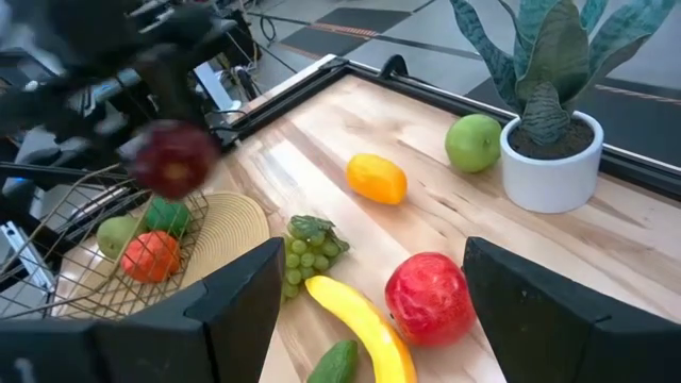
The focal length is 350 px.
- More than 5 inches wide: is that true of the orange-yellow fruit? True or false?
- False
- depth from camera for the orange-yellow fruit
Round it. Write numbers in words.
- Eighteen inches
